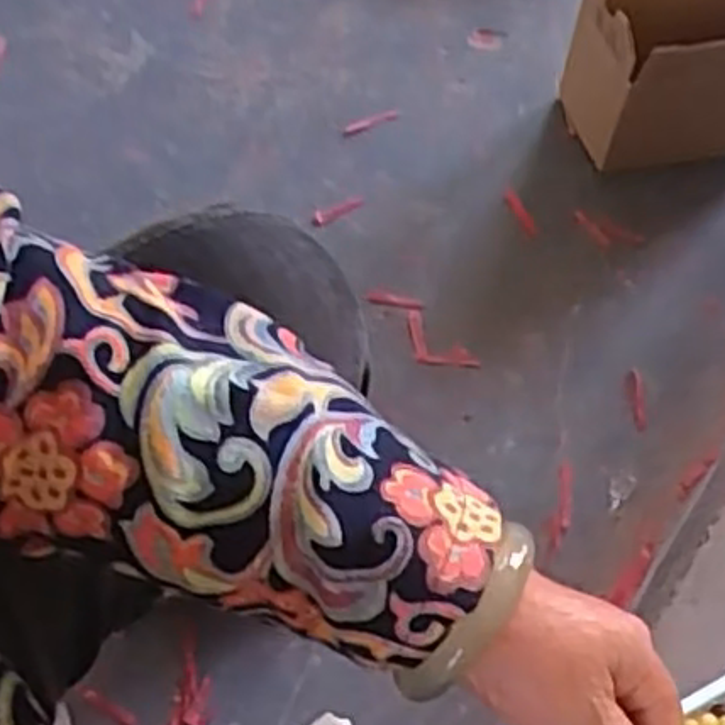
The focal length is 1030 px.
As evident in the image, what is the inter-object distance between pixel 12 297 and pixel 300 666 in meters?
0.54

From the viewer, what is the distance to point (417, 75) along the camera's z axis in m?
1.08

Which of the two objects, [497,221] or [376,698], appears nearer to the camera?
[376,698]

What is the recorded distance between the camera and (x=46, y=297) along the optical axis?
35.4cm

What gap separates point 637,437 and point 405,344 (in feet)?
0.74

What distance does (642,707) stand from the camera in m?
0.38

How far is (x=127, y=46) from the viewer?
1.14 meters

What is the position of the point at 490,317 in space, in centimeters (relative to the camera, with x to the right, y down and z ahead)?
(11.8, -4.1, 94.6)

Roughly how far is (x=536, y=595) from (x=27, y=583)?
0.783 ft

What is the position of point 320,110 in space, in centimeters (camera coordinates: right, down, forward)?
(-4.2, -25.9, 108.0)

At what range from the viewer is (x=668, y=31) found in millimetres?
990

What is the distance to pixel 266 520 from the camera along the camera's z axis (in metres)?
0.35

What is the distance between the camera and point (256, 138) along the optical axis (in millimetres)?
1070

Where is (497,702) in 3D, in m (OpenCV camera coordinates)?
(0.048, 0.121, 0.361)

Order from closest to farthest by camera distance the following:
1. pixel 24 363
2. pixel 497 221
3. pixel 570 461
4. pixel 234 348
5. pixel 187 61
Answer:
pixel 24 363 → pixel 234 348 → pixel 570 461 → pixel 497 221 → pixel 187 61

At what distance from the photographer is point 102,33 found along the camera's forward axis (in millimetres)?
1151

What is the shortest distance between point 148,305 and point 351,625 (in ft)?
0.44

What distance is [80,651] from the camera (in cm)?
47.9

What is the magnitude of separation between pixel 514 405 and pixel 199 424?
1.917ft

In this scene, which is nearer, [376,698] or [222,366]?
[222,366]

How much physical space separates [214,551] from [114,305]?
3.67 inches

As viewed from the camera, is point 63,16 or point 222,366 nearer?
point 222,366

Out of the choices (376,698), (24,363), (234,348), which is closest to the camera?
(24,363)
